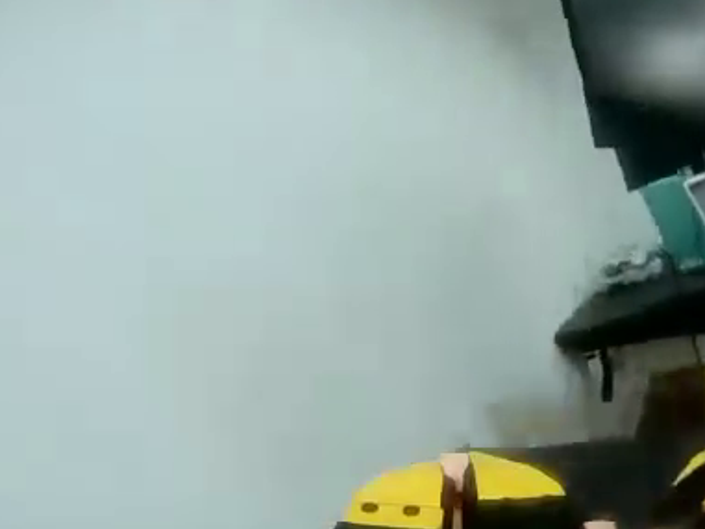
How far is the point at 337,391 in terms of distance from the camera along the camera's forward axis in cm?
63.6

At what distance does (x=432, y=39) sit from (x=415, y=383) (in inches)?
40.64

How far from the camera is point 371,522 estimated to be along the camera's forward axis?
0.07m

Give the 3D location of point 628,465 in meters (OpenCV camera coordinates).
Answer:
(0.357, 0.275, 0.379)

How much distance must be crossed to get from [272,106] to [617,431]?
163.9 centimetres

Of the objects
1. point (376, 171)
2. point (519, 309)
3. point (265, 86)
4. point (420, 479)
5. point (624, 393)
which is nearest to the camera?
point (420, 479)

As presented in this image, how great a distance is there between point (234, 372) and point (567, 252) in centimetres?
119.4

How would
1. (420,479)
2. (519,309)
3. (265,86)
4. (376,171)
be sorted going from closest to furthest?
(420,479)
(265,86)
(376,171)
(519,309)

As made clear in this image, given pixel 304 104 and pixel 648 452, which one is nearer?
pixel 648 452

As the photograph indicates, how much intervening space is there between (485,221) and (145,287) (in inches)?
32.97

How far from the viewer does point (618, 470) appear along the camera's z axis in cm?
37.9

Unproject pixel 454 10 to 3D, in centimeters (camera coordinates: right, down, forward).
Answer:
(32.5, -98.9, 124.8)

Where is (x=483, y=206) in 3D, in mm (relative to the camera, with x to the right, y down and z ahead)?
(352, -162, 1016)

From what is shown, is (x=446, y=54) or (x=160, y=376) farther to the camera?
(x=446, y=54)

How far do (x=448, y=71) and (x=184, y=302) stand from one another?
1.01 m

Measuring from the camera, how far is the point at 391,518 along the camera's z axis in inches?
2.96

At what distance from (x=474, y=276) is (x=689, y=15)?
0.76m

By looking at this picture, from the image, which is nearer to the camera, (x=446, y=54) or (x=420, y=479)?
(x=420, y=479)

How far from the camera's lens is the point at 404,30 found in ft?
3.35

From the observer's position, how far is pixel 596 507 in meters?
0.34

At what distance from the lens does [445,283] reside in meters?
0.86

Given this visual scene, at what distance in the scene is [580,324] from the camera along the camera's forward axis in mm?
1167

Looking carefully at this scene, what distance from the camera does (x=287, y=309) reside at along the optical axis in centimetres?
62.6
